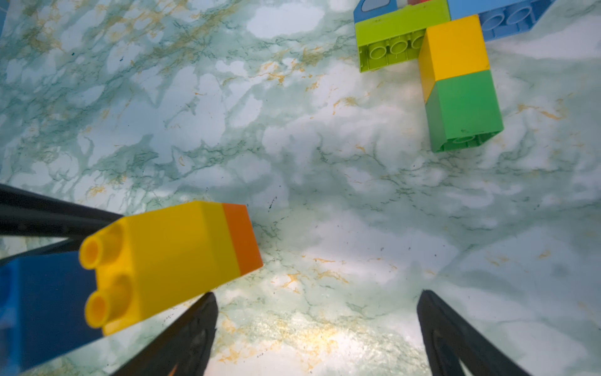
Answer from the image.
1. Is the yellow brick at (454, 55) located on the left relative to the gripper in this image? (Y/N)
N
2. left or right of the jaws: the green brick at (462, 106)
Right!
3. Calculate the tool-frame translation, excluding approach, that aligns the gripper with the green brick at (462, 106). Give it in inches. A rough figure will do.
The in-plane displacement from the gripper axis to the green brick at (462, 106) amounts to 4 in right and 3 in up.
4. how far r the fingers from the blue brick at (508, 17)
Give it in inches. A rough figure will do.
That's about 9 in.
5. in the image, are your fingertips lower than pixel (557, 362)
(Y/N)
N.
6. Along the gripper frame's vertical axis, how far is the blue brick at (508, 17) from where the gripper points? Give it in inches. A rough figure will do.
The TCP, moving up or down in the gripper's own frame to center on the blue brick at (508, 17), needs to go 5 in up.
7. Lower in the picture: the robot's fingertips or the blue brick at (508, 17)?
In the picture, the robot's fingertips appear lower than the blue brick at (508, 17).
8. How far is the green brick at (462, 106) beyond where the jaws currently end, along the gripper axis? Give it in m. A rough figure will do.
Close to 0.08 m.
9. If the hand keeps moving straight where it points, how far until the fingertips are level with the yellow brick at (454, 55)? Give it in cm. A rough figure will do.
Roughly 10 cm.
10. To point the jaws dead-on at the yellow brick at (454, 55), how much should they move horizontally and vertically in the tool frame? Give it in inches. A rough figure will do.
It's 4 in right and 4 in up in the gripper's frame.
